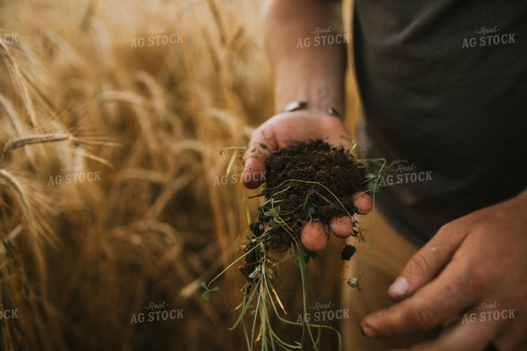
Q: Please tell me the depth of the dark soil clump at <305, 192> as seen from the camera. I need it in centimeters. Just the number.
A: 32.9
